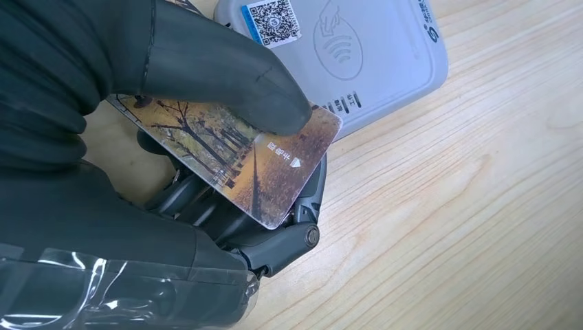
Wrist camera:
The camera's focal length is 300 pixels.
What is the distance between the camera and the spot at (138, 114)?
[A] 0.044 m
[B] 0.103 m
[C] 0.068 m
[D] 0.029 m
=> [B] 0.103 m
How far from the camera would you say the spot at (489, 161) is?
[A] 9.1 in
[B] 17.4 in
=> [A] 9.1 in
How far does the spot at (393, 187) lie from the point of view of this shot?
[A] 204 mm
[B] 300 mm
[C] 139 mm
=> [A] 204 mm
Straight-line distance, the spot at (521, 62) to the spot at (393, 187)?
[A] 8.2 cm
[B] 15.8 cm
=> [B] 15.8 cm
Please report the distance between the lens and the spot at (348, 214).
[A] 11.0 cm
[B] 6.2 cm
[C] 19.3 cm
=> [C] 19.3 cm
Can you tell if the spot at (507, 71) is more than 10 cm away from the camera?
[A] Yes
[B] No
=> [A] Yes
